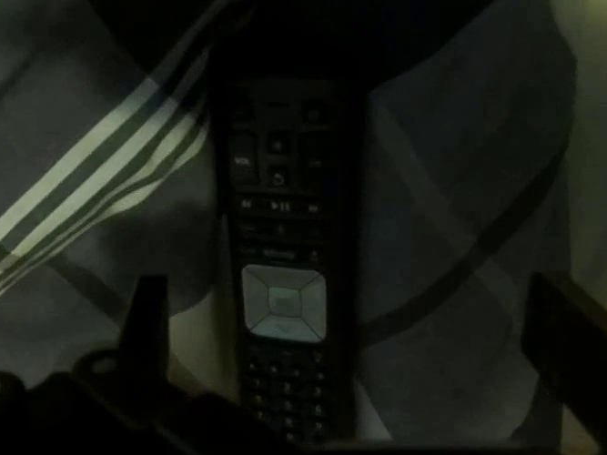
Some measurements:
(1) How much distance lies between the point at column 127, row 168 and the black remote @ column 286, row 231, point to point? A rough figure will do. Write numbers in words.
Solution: Sixty-five millimetres.
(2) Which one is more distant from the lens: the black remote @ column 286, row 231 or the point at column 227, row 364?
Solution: The point at column 227, row 364.
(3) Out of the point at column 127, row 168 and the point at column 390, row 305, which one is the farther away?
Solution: The point at column 390, row 305.
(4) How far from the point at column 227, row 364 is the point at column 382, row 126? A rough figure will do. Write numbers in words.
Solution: One hundred twenty-seven millimetres.
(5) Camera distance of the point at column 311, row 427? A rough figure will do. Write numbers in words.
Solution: Two hundred eighty-six millimetres.
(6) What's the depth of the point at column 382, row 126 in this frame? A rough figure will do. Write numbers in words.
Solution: Two hundred thirty-three millimetres.
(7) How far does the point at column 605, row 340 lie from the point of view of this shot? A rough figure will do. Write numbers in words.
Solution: One hundred thirty-five millimetres.
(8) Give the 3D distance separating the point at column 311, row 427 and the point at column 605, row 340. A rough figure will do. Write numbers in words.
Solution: One hundred seventy-two millimetres.
